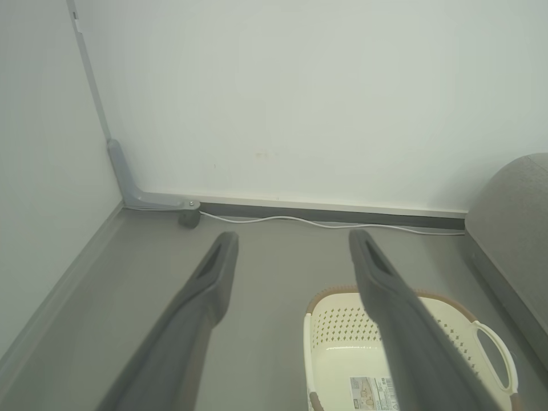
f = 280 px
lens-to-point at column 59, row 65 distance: 556 mm
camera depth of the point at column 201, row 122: 722 mm
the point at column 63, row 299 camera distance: 613 mm
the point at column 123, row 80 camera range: 669 mm
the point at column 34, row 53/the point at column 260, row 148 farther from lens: The point at column 260, row 148
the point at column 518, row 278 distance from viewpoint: 505 mm
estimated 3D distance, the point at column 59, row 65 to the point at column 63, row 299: 479 mm
